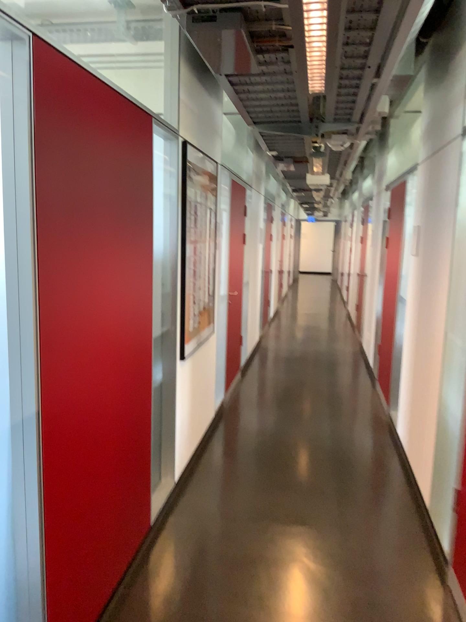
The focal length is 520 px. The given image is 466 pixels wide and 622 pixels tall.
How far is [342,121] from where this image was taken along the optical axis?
3229 mm

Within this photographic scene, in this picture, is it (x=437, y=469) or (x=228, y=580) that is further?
(x=437, y=469)

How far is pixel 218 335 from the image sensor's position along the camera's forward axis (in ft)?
15.0

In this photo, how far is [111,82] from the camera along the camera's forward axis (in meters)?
2.01

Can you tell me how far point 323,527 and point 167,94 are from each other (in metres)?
2.51

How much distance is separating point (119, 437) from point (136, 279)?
0.71m

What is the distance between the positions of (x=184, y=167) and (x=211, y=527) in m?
2.07

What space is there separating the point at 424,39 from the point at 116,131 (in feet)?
6.23

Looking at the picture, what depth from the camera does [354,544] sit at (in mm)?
2727

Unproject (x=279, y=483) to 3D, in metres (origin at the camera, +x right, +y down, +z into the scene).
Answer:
(0.31, 1.17, 3.36)

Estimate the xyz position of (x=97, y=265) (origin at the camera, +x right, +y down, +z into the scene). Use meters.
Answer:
(-0.50, -0.15, 1.92)

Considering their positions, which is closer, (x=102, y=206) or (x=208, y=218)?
(x=102, y=206)

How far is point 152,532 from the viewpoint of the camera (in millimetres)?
2734

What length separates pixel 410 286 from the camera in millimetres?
3715

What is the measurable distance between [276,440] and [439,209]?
2.14 metres

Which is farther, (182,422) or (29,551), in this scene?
(182,422)

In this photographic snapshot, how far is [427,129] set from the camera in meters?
3.15

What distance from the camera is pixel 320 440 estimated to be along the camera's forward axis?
4.08m

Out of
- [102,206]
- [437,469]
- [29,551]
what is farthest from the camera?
[437,469]

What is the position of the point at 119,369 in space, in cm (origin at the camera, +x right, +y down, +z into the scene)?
(-49, 28, 224)

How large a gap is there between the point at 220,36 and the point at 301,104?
112cm

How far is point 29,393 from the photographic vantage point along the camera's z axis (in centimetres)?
158

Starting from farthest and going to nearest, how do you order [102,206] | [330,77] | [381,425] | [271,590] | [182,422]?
[381,425] > [182,422] > [271,590] > [330,77] > [102,206]
